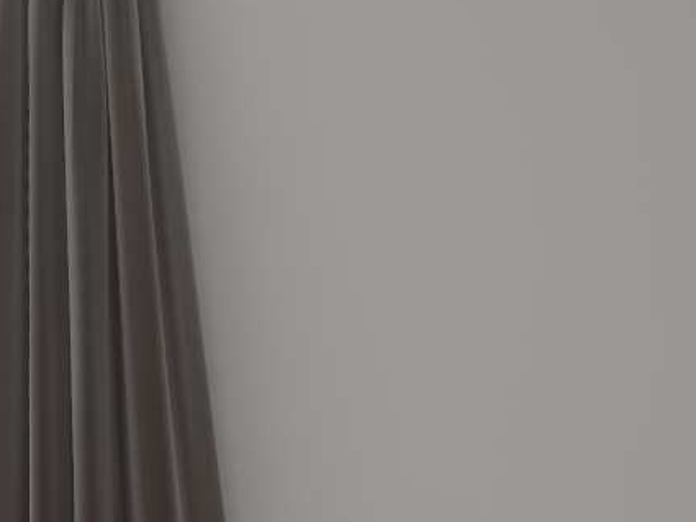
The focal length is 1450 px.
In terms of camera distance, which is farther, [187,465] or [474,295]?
[474,295]

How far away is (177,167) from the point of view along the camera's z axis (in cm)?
220

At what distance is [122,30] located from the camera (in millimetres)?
2250

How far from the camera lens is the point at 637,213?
2.15 metres

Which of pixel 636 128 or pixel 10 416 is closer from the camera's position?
pixel 10 416

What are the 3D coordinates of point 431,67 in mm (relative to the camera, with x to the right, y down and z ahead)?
(125, -296, 2294)

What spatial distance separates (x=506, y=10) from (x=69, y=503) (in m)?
1.03

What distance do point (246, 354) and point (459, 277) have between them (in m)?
0.33

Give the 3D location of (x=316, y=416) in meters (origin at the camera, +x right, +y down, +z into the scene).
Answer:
(-0.04, 0.22, 2.05)

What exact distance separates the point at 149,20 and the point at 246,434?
0.70 meters

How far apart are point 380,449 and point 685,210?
556 mm

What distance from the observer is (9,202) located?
6.91ft

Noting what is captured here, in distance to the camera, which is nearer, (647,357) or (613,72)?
(647,357)

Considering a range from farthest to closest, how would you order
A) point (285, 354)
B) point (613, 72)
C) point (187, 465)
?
point (613, 72), point (285, 354), point (187, 465)

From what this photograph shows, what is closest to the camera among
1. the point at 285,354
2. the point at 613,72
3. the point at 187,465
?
the point at 187,465

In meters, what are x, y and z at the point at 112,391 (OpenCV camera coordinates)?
(-0.33, 0.18, 1.99)

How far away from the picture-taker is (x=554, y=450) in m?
2.00

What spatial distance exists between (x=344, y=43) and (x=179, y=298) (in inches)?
20.5

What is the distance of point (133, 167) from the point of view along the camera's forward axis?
2.12 metres

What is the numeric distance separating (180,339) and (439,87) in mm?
576

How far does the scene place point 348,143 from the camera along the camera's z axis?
225 cm

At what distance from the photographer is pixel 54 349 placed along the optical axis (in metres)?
1.99

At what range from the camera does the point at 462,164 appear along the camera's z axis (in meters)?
2.21
